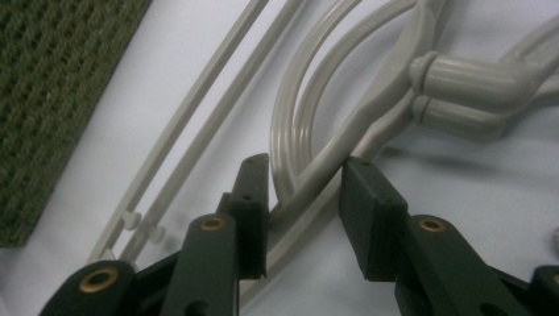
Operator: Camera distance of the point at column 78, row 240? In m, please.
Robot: 0.231 meters
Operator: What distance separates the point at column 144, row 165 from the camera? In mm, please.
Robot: 195 millimeters
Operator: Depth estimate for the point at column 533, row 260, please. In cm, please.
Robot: 8.9 centimeters
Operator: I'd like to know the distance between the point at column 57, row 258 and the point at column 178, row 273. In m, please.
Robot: 0.255 meters
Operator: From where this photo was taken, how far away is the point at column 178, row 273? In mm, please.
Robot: 54 millimeters
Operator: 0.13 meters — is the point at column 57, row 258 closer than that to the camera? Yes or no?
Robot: no
